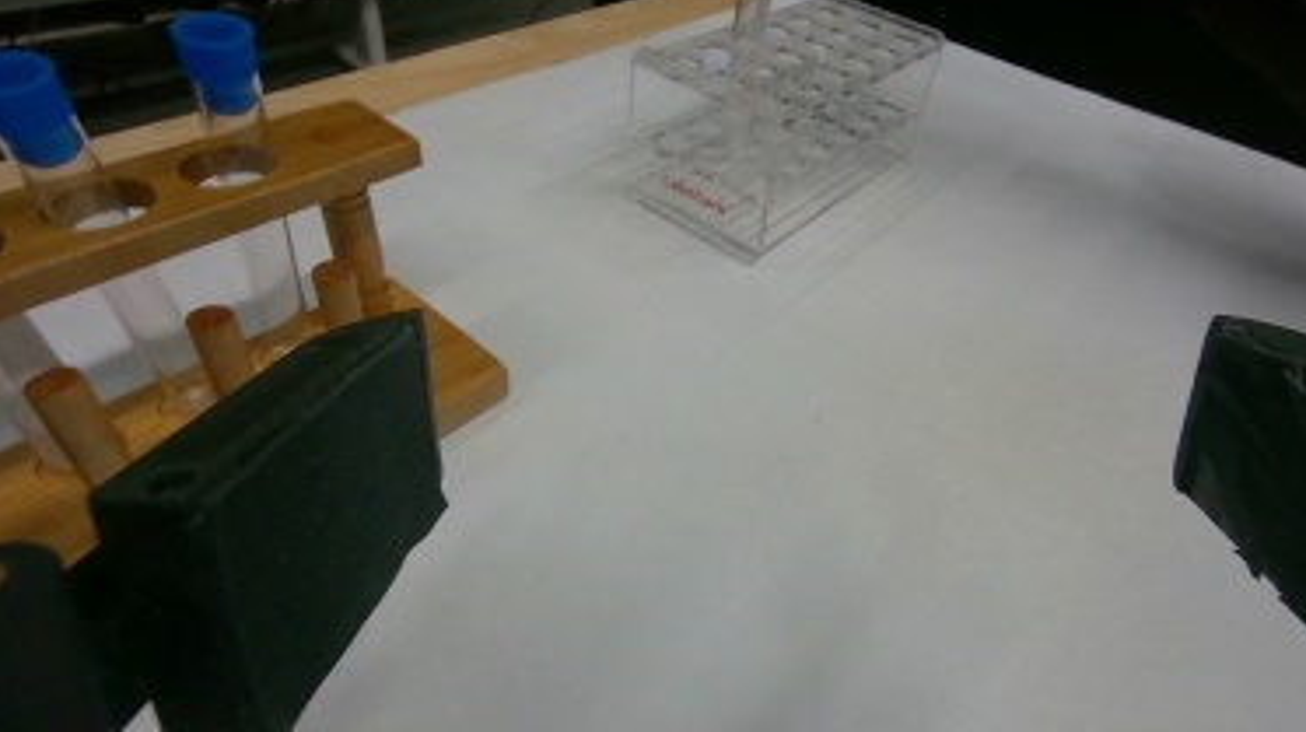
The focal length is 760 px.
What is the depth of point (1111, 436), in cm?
28.9
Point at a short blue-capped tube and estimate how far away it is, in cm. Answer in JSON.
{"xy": [36, 127], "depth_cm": 15.6}
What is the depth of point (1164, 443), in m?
0.291
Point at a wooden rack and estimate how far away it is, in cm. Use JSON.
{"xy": [341, 145], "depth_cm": 21.6}
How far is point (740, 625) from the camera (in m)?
0.212
